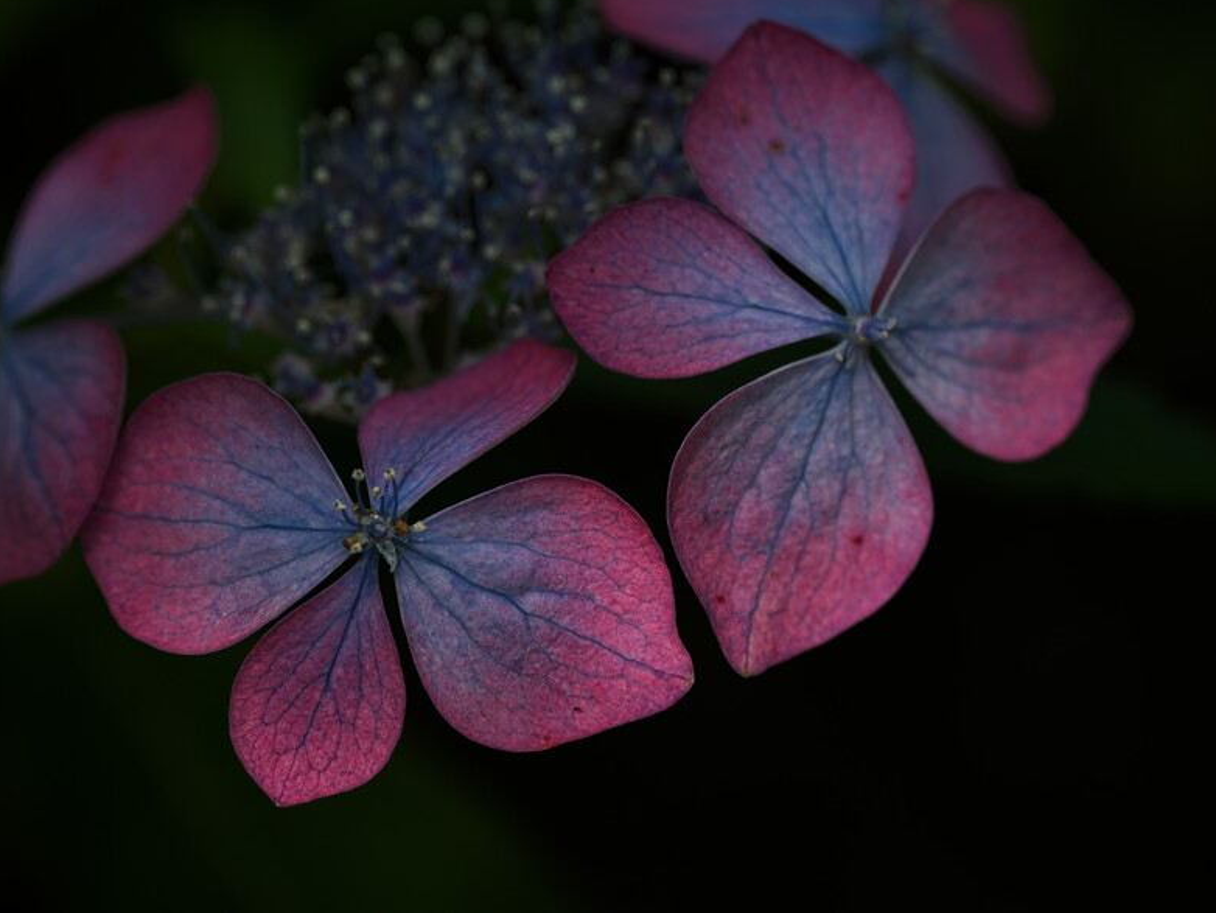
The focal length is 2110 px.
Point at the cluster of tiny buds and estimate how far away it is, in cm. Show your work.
Location: (451, 195)
Edge pixels: (271, 377), (628, 47)
Size in pixels = √((628 − 271)² + (377 − 47)²) = 486 px
True size ≈ 4.0 cm
Depth = focal length × true size ÷ size in pixels = 2110 × 4.0 ÷ 486 = 17.4 cm
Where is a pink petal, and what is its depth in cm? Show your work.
Location: (798, 509)
Edge pixels: (744, 674), (854, 349)
Size in pixels = √((854 − 744)² + (674 − 349)²) = 343 px
True size ≈ 2.3 cm
Depth = focal length × true size ÷ size in pixels = 2110 × 2.3 ÷ 343 = 14.1 cm
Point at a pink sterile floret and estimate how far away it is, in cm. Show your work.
Location: (826, 414)
Edge pixels: (817, 42), (831, 635)
Size in pixels = √((831 − 817)² + (635 − 42)²) = 593 px
True size ≈ 4.1 cm
Depth = focal length × true size ÷ size in pixels = 2110 × 4.1 ÷ 593 = 14.6 cm
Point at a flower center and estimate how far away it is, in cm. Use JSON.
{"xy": [377, 518], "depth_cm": 14.4}
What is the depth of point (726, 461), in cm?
14.4
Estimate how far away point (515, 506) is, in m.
0.14
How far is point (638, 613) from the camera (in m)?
0.14
